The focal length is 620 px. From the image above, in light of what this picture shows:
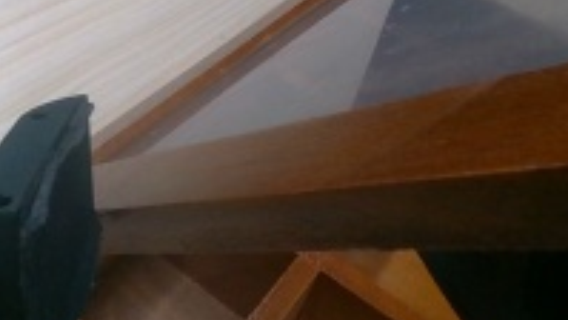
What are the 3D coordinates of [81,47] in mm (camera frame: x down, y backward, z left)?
(-57, -302, 103)

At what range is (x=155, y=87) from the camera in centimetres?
29.6

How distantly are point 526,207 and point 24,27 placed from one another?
11.61 inches

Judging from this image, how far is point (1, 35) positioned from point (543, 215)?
0.29 m

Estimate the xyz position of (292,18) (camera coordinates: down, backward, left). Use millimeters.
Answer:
(-63, -278, -3)

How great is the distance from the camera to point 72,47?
300 millimetres

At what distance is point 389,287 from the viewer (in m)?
0.25

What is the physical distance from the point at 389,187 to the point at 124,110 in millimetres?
228

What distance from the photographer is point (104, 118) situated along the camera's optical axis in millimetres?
274

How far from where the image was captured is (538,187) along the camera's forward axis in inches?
2.46

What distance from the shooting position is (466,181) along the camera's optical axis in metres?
0.07

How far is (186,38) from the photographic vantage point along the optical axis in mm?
328

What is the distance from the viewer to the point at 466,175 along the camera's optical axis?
65mm

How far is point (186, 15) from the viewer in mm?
343

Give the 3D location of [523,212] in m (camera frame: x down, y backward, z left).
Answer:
(0.005, -0.065, -0.023)
